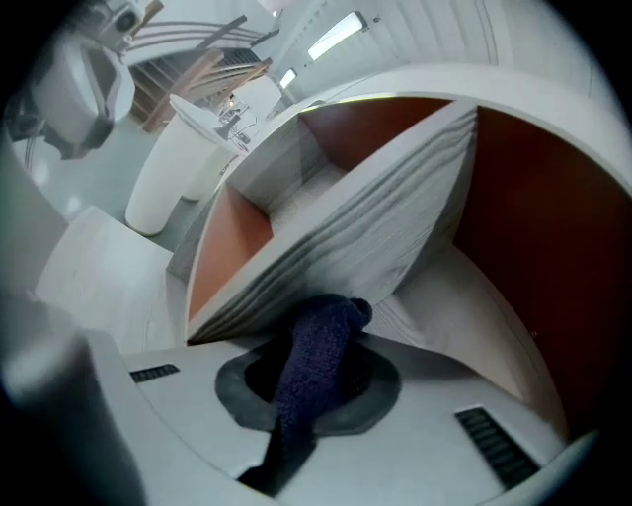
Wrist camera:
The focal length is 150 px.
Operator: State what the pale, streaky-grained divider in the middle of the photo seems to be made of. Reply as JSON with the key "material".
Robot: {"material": "wood or wood-look board"}
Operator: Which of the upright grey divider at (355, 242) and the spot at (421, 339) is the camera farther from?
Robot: Comparing the spot at (421, 339) and the upright grey divider at (355, 242), the more distant object is the spot at (421, 339).
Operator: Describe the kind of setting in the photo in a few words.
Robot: an indoor room with ceiling lights
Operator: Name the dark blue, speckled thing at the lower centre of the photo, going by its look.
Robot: a piece of dark fabric, perhaps a sock or sleeve
